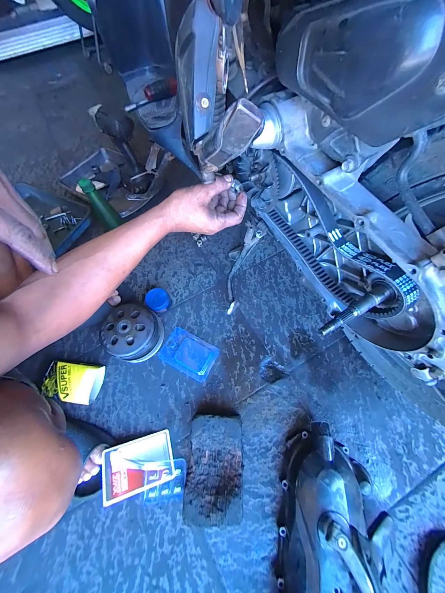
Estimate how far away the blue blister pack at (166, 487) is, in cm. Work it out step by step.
Edges: (184, 459), (145, 502)
Real size ~ 12.0 cm
Apparent size = sqrt((184 - 145)**2 + (502 - 459)**2) = 58 px
Focal length ~ 210 px
Distance = focal length * real size / apparent size = 210 * 12.0 / 58 = 43.4 cm
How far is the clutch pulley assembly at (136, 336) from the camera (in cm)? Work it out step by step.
Edges: (99, 332), (164, 332)
Real size ~ 16.1 cm
Apparent size = 164 - 99 = 65 px
Distance = focal length * real size / apparent size = 210 * 16.1 / 65 = 52.0 cm
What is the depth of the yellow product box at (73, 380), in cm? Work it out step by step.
Edges: (43, 380), (101, 386)
Real size ~ 14.2 cm
Apparent size = sqrt((101 - 43)**2 + (386 - 380)**2) = 58 px
Distance = focal length * real size / apparent size = 210 * 14.2 / 58 = 51.4 cm
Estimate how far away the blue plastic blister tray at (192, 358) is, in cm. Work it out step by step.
Edges: (165, 342), (212, 367)
Real size ~ 13.6 cm
Apparent size = sqrt((212 - 165)**2 + (367 - 342)**2) = 53 px
Distance = focal length * real size / apparent size = 210 * 13.6 / 53 = 53.9 cm
